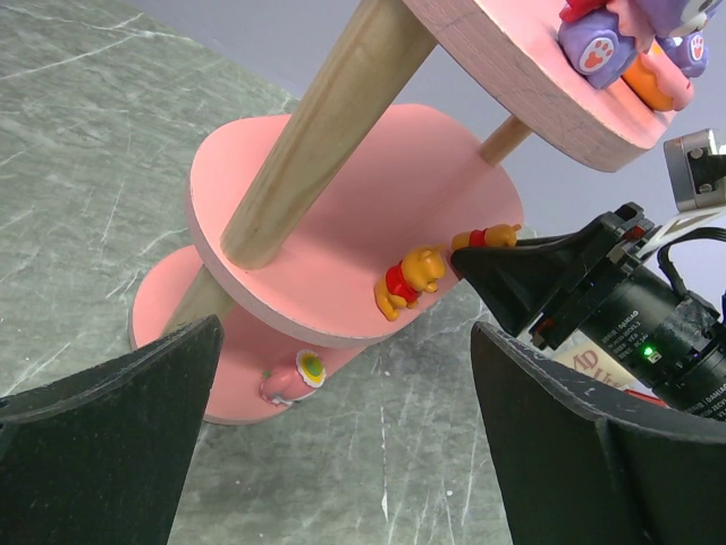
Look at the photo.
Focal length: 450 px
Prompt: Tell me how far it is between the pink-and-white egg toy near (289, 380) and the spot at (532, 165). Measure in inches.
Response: 27.4 inches

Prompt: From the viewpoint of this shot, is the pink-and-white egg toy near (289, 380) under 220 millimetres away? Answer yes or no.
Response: no

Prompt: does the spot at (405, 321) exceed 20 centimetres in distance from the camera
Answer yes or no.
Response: yes

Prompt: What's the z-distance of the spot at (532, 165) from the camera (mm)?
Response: 847 millimetres

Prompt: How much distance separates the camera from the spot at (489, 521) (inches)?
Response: 19.1 inches

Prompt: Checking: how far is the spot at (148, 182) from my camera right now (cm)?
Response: 47.1 centimetres

